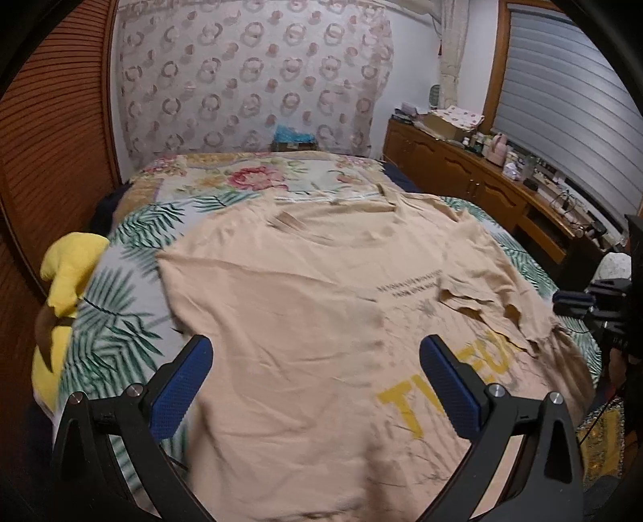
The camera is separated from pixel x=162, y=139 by fifty-eight inches.
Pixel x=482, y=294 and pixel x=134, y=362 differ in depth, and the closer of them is pixel x=134, y=362.
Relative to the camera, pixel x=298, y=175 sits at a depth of forty-three inches.
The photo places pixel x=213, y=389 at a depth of six inches.
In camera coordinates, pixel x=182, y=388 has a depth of three inches.
